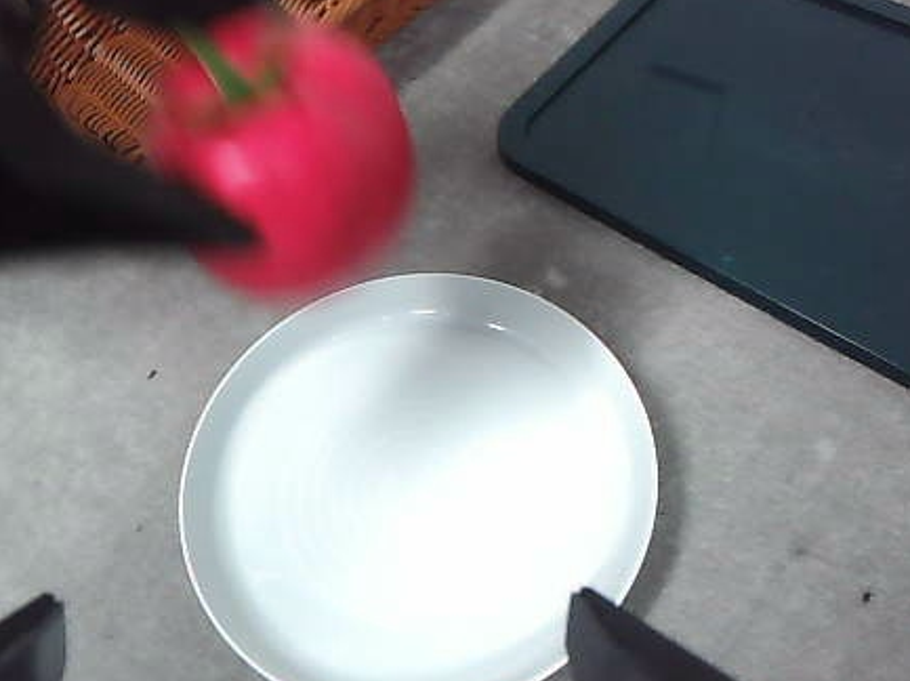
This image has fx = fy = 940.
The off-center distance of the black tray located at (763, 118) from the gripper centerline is 19.5 centimetres right.
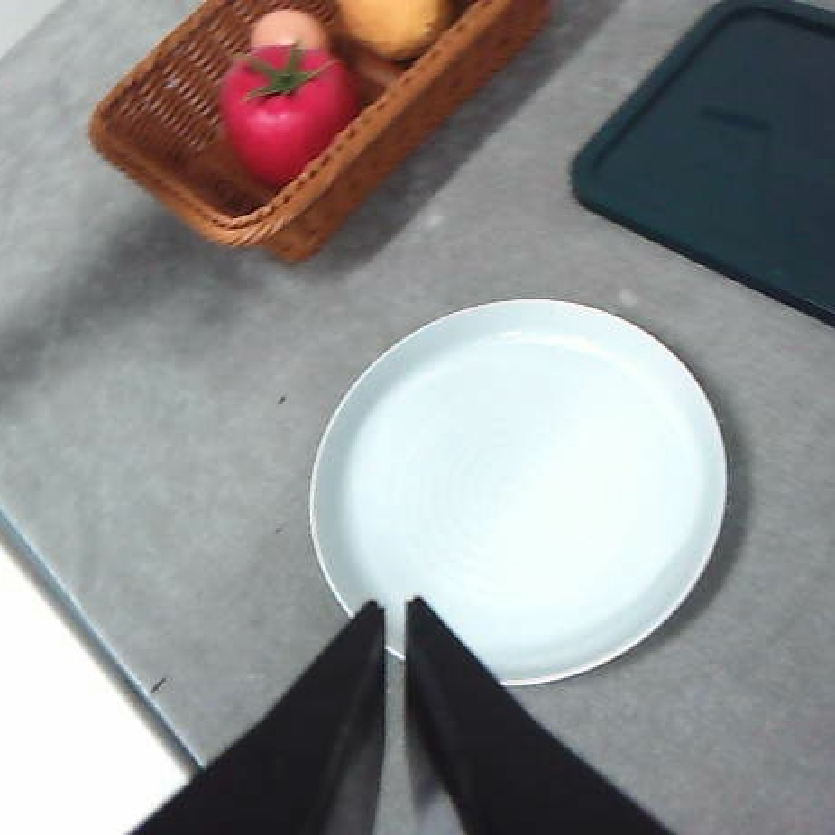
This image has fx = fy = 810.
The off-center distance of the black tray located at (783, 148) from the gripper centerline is 19.5 centimetres right.
